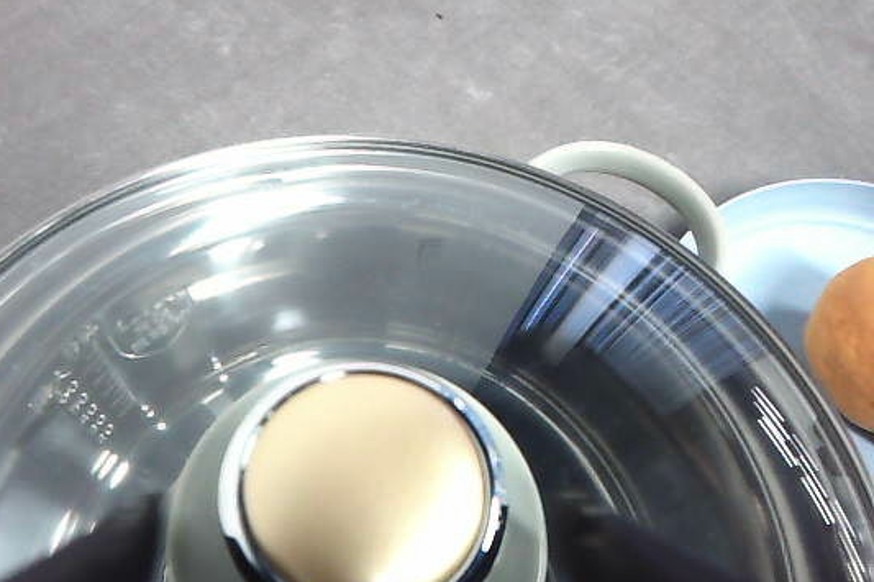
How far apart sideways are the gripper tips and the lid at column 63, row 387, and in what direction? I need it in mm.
left: 81 millimetres
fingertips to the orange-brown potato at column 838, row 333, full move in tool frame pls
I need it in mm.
right: 195 millimetres, down: 24 millimetres, forward: 176 millimetres
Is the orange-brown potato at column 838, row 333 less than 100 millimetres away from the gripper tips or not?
no
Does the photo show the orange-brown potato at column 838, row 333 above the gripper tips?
yes
